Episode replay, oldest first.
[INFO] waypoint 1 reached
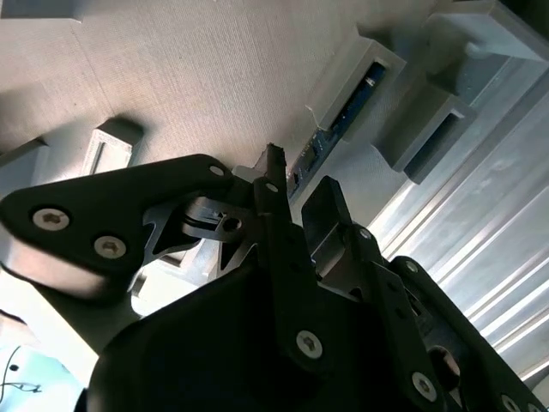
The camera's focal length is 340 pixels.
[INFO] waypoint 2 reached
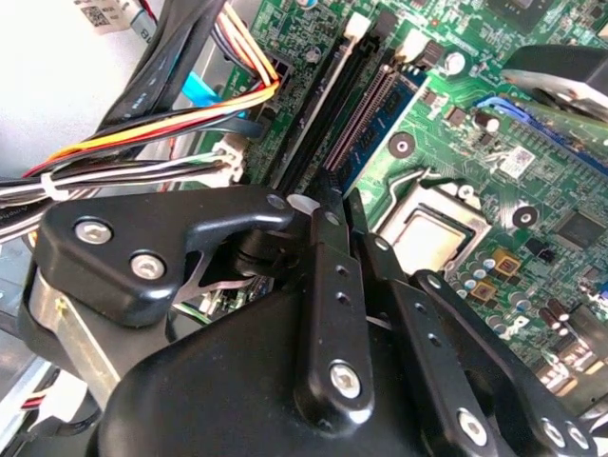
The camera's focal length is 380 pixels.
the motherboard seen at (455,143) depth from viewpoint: 16.9 cm
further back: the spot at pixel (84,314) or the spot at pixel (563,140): the spot at pixel (563,140)
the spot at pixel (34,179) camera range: 11.7 cm
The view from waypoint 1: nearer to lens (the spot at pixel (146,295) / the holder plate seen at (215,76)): the holder plate seen at (215,76)
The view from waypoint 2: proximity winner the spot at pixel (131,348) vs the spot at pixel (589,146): the spot at pixel (131,348)
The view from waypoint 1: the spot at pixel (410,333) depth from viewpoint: 8.1 cm
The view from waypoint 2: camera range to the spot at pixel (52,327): 7.6 cm
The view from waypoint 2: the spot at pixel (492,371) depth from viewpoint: 9.8 cm
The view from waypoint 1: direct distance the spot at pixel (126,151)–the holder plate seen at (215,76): 5.1 cm
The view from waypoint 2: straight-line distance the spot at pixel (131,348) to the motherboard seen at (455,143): 15.4 cm
